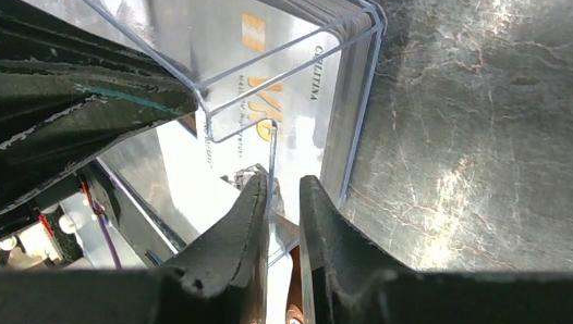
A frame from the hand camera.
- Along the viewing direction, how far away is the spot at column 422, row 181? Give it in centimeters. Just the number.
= 15.2
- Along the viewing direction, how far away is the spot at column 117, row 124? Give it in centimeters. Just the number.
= 15.6
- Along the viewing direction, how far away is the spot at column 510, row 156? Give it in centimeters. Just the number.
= 12.2
